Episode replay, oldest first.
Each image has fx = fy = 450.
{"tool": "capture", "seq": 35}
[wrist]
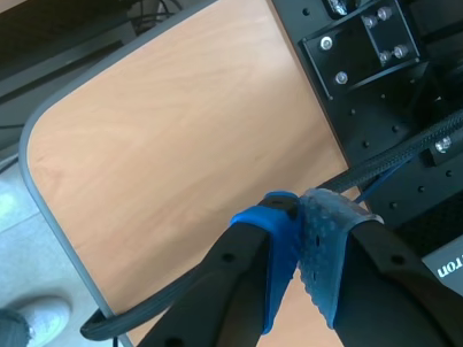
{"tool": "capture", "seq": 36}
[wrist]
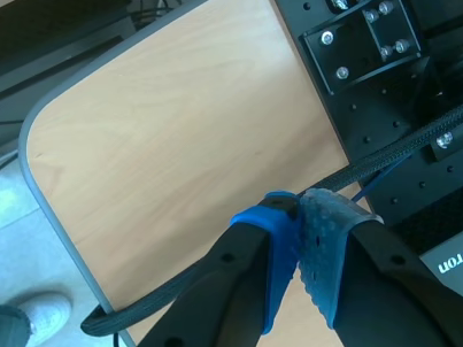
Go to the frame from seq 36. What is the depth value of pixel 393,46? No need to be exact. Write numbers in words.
Thirty-five centimetres.
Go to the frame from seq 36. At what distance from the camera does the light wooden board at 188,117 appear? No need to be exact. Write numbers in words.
Thirty-seven centimetres.
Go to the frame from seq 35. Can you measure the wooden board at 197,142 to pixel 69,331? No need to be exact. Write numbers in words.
Ninety-two centimetres.
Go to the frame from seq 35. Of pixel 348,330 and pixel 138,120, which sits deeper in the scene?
Pixel 138,120.
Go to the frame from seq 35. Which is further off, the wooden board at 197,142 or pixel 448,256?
The wooden board at 197,142.
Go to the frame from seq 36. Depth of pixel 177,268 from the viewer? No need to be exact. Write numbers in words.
Thirty-eight centimetres.
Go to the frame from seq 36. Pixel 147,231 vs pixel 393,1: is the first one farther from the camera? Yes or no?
Yes.
